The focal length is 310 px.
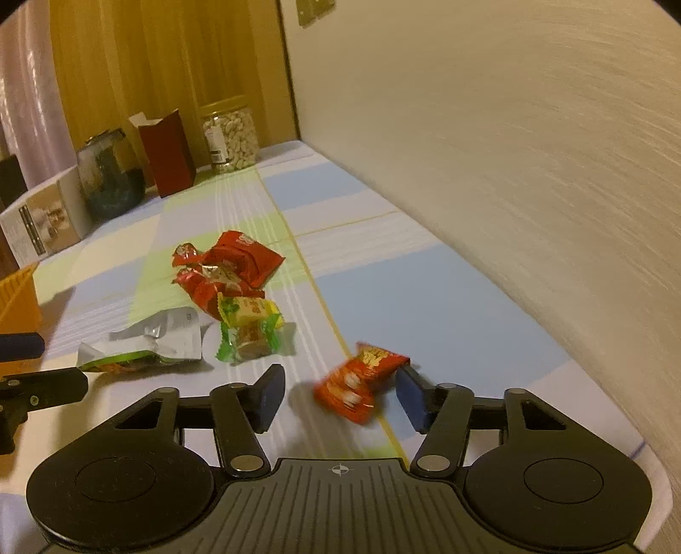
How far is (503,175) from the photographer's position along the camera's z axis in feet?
0.59

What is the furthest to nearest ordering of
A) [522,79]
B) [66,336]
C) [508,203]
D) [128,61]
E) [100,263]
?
[128,61]
[100,263]
[66,336]
[508,203]
[522,79]

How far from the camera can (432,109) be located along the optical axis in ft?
0.73

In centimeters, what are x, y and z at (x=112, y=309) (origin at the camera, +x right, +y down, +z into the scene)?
(-23.1, 1.5, 26.5)

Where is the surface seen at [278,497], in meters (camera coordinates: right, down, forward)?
(-0.011, 0.036, 0.048)

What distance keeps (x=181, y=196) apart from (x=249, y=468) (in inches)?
21.43

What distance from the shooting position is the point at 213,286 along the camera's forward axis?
21.7 centimetres

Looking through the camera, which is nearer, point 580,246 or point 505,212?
point 580,246

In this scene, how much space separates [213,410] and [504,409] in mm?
81

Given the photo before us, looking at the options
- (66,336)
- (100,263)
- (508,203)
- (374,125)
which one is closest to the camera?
(508,203)

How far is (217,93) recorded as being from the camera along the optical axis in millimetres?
536

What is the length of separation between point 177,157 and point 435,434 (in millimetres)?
580

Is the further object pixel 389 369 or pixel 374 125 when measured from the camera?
pixel 374 125

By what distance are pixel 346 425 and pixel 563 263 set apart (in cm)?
15.6

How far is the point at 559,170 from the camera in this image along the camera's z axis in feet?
0.44

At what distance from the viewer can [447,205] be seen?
25.6 centimetres

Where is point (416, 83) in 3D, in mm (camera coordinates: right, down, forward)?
(67, -182, 223)

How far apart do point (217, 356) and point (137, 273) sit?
0.672 ft

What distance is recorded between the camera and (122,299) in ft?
0.90

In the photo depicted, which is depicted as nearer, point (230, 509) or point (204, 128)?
point (230, 509)

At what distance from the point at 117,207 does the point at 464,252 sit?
1.910 ft

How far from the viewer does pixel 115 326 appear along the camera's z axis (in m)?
0.24

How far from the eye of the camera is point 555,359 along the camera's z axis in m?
0.16
